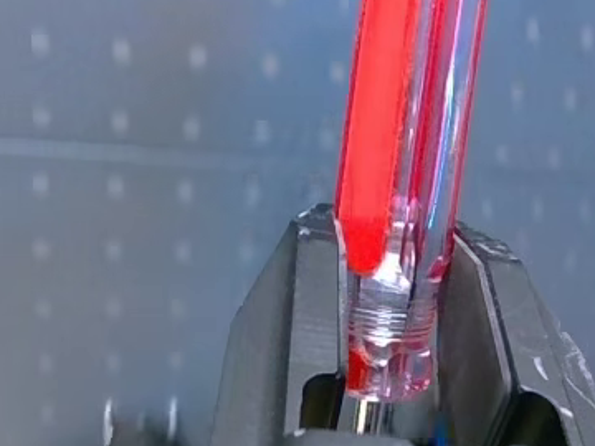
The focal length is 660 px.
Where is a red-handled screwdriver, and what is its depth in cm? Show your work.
Location: (399, 136)
Endpoints: (342, 142), (463, 160)
Span in pixels = sqrt((463 - 342)**2 + (160 - 142)**2) = 122 px
Real span ~ 2.1 cm
Distance from the camera = focal length * real span / span in pixels = 660 * 2.1 / 122 = 11.4 cm
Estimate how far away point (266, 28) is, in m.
0.23
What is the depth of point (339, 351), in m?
0.08
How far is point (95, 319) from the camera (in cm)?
24.4
